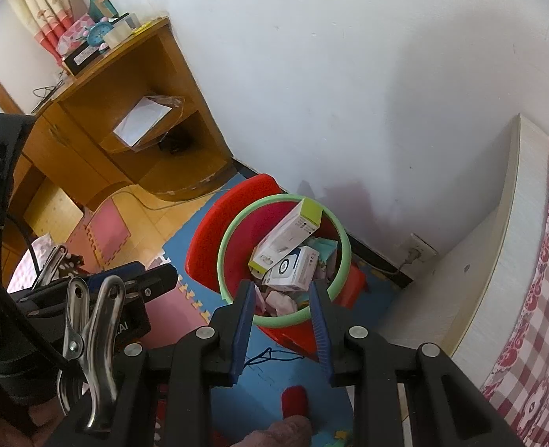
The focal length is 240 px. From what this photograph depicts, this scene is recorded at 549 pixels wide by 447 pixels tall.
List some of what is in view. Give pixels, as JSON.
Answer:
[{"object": "bed", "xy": [519, 236]}]

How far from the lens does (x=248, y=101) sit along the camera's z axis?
0.587 metres

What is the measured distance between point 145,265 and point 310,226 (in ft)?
3.198

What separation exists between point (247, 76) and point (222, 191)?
681mm

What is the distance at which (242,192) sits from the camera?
50.5 cm

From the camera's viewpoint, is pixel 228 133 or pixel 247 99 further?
pixel 228 133

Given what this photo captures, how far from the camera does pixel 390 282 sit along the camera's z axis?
2.561 feet

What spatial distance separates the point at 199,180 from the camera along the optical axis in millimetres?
1063

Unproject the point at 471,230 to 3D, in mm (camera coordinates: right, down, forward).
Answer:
(365, 12, 341)

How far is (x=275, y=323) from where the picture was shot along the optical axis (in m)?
0.346

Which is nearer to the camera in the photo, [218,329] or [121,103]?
[218,329]

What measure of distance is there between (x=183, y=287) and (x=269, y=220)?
0.647 meters

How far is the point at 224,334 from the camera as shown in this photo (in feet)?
0.255

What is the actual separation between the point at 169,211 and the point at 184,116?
21.79 inches

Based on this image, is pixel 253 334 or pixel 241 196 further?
pixel 253 334

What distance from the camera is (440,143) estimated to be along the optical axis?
28.1 cm

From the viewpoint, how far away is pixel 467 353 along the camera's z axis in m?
0.082

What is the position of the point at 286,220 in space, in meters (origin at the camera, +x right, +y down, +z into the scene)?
(0.021, -0.005, 0.431)
